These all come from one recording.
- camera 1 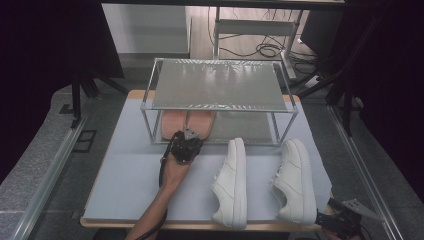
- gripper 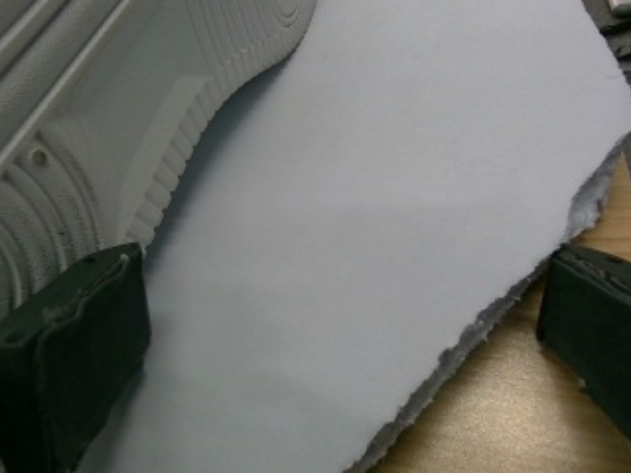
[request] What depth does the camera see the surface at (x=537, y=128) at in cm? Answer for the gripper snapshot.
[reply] 11
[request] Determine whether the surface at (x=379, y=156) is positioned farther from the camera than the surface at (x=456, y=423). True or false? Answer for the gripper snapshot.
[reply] True.
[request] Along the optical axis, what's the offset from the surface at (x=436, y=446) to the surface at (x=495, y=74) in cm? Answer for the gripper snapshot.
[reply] 5
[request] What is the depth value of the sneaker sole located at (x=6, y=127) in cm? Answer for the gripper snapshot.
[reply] 7
